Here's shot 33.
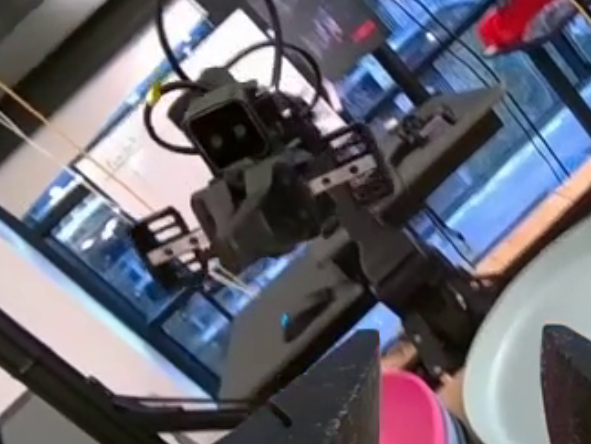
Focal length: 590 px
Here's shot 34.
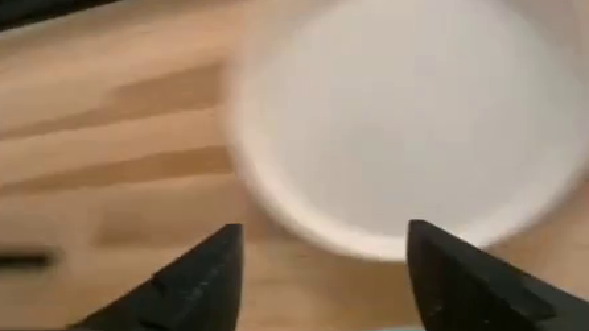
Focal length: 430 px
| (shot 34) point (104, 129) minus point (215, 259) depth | 0.2 m |
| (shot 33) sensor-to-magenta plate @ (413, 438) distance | 0.3 m |
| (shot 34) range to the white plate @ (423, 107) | 0.2 m |
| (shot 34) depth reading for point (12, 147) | 0.3 m |
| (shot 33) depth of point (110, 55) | 3.6 m |
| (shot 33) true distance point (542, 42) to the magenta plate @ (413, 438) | 2.4 m |
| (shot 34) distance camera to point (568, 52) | 0.2 m |
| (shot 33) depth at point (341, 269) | 1.1 m |
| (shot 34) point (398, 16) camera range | 0.2 m |
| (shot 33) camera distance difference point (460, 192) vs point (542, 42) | 1.1 m |
